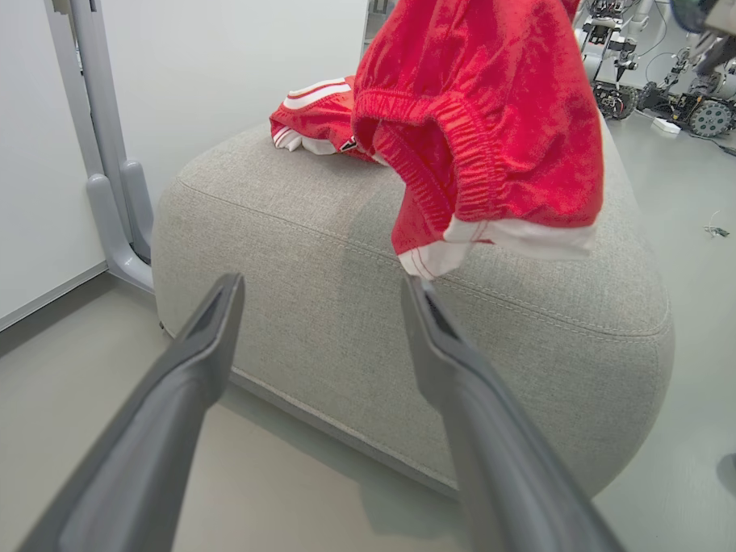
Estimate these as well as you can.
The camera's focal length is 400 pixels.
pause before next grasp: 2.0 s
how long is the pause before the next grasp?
the pause before the next grasp is 2.0 s.
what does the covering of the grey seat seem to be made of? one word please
fabric
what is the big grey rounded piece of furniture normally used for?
sitting on
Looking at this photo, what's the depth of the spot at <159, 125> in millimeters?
Roughly 663 mm.
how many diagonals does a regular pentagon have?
a regular pentagon has five diagonals.
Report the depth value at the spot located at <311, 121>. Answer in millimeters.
Somewhere near 409 mm.
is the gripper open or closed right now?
it's open
